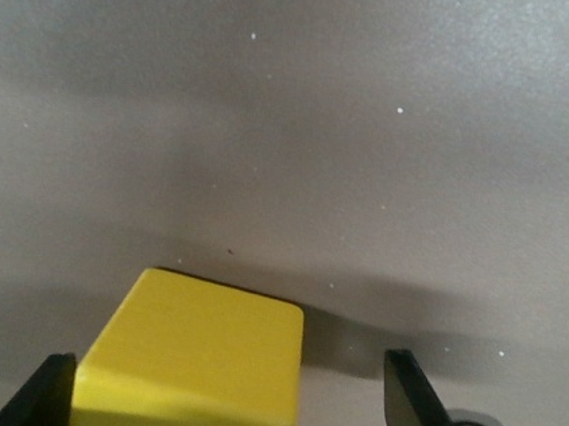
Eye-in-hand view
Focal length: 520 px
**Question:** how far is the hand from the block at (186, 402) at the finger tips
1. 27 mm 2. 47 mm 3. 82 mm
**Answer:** 2

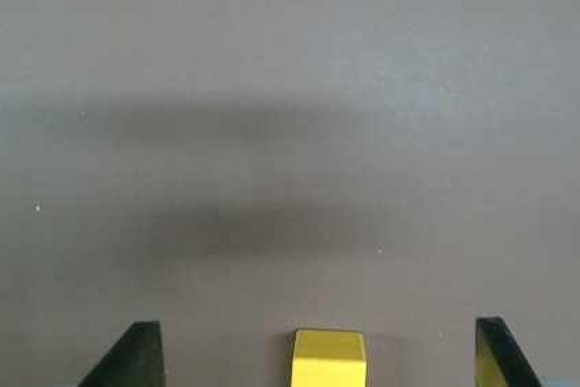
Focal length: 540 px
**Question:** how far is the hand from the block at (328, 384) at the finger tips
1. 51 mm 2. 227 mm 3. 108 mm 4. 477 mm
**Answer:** 2

